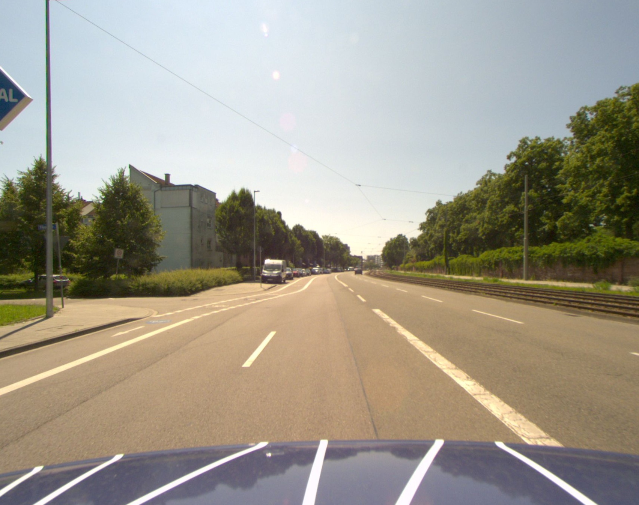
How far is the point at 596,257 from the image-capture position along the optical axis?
24.2m

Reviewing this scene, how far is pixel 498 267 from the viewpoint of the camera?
38458mm

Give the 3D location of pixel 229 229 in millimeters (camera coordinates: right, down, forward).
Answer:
(-9746, -2456, 37490)

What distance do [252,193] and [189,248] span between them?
9562 millimetres

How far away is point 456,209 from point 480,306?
2102 inches

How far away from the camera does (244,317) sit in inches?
457

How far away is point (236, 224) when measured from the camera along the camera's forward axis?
37561 millimetres

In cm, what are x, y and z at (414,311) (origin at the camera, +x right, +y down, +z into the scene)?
(347, 216, 1233)

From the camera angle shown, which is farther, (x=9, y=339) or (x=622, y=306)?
(x=622, y=306)

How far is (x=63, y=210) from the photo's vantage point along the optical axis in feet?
90.2

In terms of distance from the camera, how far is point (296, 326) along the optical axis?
31.5 feet

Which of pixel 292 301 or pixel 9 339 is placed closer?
pixel 9 339

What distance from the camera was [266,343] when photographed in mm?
7592

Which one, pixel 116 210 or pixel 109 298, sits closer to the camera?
pixel 109 298

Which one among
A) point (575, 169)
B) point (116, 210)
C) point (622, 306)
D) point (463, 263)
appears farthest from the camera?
point (463, 263)

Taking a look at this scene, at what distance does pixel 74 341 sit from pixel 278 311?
20.9 feet

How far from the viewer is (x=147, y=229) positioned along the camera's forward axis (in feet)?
81.8

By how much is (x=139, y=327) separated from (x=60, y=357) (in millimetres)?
3374

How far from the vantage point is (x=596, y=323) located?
376 inches

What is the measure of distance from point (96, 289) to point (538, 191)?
40.9m

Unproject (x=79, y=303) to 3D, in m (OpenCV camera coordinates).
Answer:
(-12.84, 2.78, 18.39)

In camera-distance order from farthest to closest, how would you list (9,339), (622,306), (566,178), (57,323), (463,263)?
(463,263) > (566,178) > (622,306) > (57,323) > (9,339)

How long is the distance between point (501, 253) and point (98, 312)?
37.8 metres
